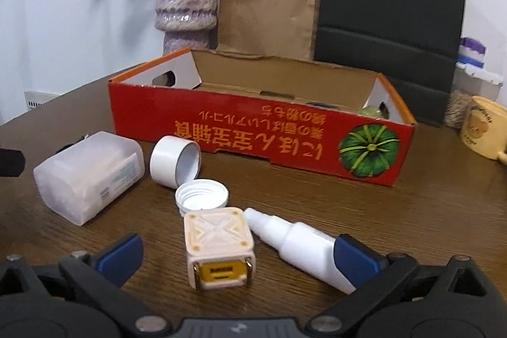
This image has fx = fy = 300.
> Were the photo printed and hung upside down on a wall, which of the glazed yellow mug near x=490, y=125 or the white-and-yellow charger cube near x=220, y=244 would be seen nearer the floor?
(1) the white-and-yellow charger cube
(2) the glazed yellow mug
2
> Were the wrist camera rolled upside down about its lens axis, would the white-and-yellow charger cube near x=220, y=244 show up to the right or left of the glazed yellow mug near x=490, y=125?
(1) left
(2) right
2
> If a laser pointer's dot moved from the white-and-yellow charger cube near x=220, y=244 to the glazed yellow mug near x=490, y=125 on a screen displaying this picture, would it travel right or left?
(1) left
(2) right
2
